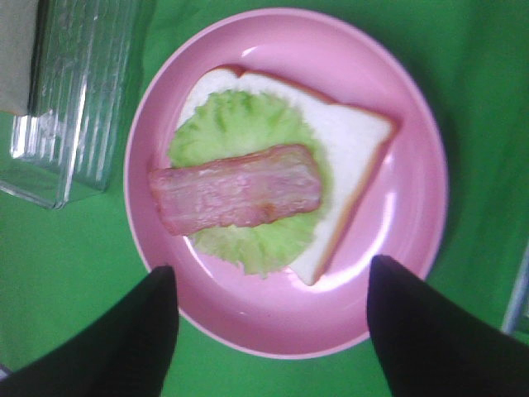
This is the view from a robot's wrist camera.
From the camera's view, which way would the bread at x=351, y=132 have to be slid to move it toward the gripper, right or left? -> left
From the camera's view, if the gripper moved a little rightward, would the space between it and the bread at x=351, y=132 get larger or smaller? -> smaller
